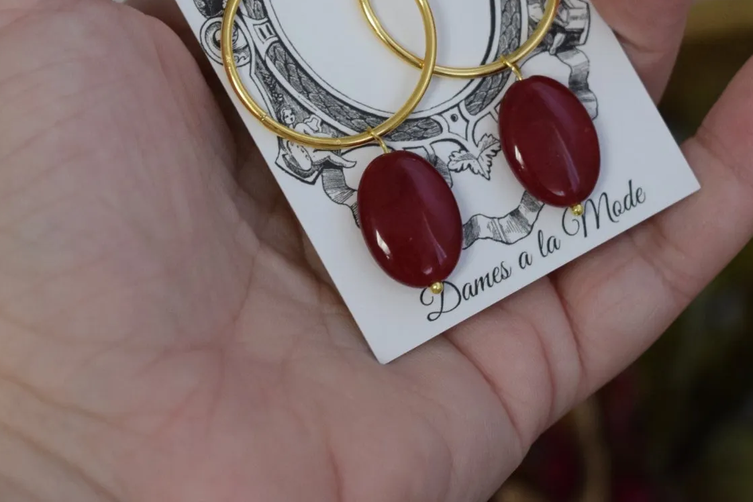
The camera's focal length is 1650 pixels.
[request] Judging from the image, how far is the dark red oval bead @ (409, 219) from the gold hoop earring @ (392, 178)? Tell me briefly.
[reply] About 0.007 metres, straight-line.
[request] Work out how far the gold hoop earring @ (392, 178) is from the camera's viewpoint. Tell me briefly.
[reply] Somewhere near 0.251 metres.
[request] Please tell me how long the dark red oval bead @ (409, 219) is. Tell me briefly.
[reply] Roughly 0.021 metres at its longest.
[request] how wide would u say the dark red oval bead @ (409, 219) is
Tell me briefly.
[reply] About 0.015 metres across.
